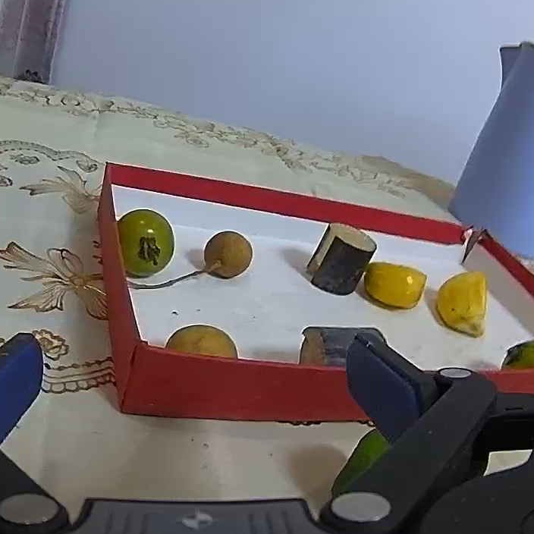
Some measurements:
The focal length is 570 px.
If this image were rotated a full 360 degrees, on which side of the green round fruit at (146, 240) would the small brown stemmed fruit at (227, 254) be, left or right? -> Right.
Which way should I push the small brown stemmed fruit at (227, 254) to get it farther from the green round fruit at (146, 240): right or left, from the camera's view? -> Right.
